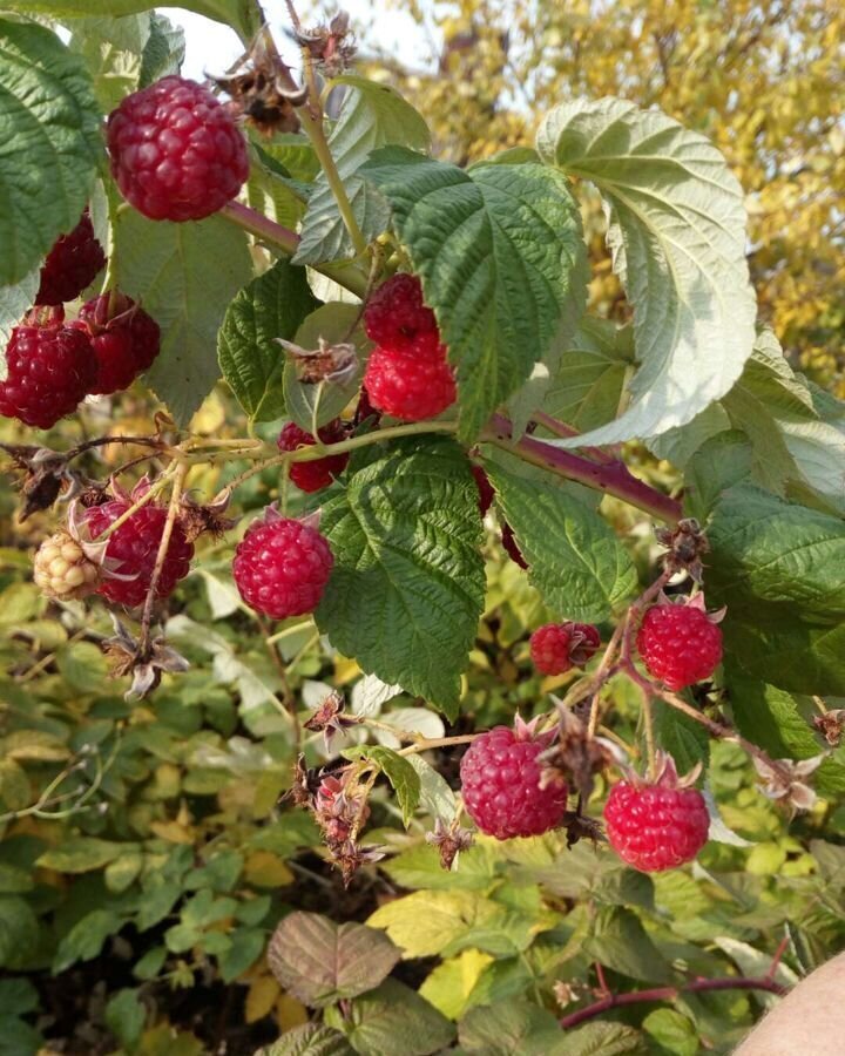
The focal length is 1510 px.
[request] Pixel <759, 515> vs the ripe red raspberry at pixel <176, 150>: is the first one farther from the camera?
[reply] Yep
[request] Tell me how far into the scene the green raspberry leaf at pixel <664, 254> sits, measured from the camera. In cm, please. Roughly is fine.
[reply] 25cm or so.
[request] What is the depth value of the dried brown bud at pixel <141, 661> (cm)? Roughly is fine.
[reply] I'd estimate 23cm.
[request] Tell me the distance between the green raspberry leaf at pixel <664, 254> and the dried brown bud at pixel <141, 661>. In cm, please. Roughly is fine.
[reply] roughly 11cm
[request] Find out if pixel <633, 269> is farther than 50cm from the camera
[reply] Nope
